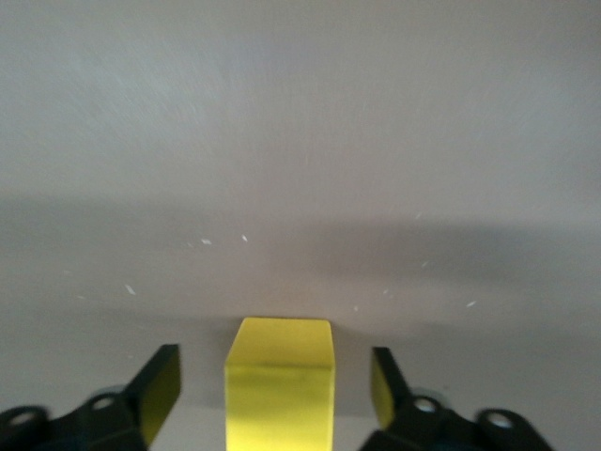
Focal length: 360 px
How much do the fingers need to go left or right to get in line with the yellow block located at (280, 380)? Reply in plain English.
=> Roughly 0.1 centimeters to the right for the yellow block located at (280, 380).
